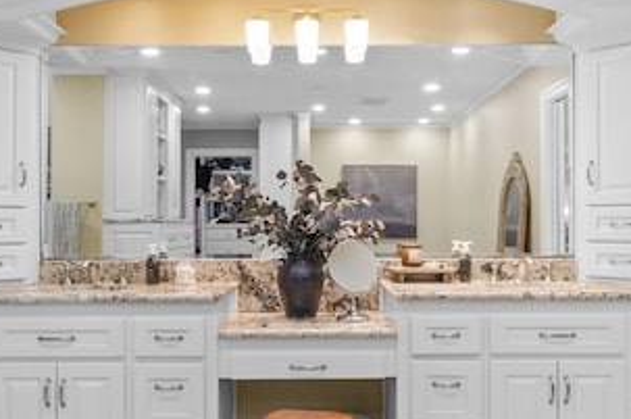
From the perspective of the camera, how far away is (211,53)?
3.73 m

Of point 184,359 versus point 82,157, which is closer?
point 184,359

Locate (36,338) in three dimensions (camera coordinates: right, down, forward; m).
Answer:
(-1.16, 0.54, 3.04)

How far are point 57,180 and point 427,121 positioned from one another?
1863 mm

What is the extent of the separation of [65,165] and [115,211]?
330 millimetres

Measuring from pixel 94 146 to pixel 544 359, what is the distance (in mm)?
2320

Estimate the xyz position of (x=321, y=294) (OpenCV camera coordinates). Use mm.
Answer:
(28, 413, 3565)

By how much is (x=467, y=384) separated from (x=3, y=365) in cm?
192

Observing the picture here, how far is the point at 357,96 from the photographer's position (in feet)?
12.4

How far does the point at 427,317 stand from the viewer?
120 inches

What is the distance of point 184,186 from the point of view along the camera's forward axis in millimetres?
3696

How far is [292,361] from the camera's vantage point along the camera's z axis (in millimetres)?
3056

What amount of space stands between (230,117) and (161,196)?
0.52 m

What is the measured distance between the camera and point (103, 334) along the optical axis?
3.04m

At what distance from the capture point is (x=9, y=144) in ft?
11.4

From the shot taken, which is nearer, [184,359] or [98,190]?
[184,359]

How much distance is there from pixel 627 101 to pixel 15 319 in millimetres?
2845

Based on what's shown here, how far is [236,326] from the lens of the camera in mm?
3168

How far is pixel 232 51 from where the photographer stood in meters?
3.73

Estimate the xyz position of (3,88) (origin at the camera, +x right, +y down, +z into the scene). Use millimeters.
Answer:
(-1455, -560, 3450)
